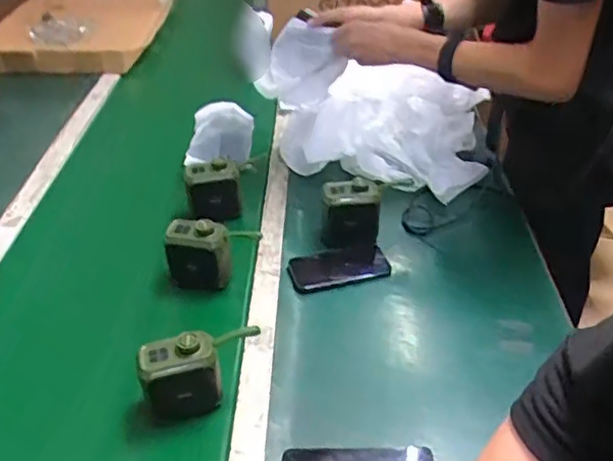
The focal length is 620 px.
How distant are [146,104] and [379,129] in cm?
61.7

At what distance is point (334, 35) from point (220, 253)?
40.5 centimetres

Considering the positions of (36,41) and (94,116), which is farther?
(36,41)

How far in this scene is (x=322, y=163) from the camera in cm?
110.0

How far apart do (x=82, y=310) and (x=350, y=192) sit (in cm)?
52.9

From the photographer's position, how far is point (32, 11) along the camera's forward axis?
1.848m

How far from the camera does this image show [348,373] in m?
0.762

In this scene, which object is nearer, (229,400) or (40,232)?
(229,400)

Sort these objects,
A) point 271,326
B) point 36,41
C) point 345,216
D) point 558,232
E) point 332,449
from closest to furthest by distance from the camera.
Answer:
point 332,449 → point 271,326 → point 345,216 → point 558,232 → point 36,41

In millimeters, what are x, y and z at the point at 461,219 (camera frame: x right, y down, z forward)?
(257, -18, 1031)

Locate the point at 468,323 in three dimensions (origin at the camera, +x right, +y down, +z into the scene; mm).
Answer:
(214, 123, 820)

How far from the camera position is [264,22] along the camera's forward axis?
1.571m

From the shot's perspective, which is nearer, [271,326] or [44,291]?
[271,326]

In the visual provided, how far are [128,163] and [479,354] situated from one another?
2.796 ft

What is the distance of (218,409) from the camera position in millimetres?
723

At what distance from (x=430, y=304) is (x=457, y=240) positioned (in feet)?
0.572

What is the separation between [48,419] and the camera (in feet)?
3.305

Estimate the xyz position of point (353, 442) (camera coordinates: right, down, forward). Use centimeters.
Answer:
(5.2, 23.4, 69.0)

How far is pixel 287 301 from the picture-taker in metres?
0.891

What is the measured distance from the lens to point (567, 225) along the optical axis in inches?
41.64

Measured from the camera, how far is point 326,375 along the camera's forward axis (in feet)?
2.496

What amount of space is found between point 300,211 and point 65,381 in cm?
48.6

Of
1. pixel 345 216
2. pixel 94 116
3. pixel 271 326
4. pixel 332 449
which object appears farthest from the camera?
pixel 94 116
